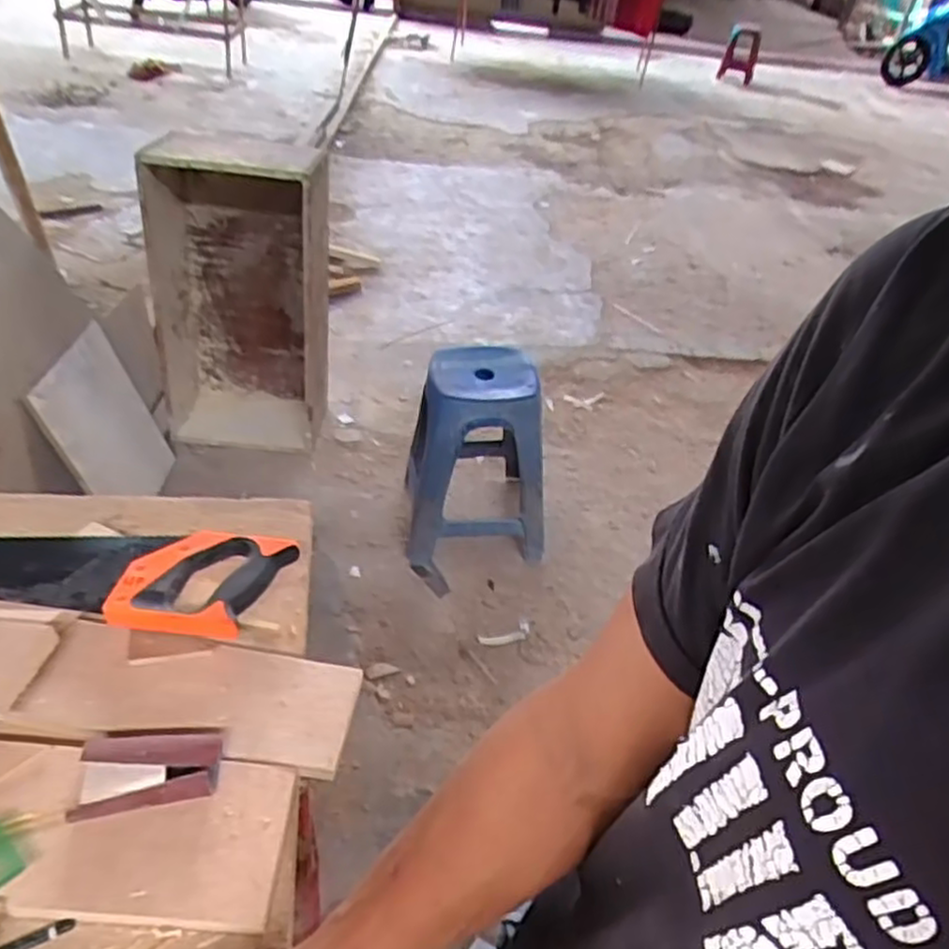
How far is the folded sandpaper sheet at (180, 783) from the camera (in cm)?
57.6
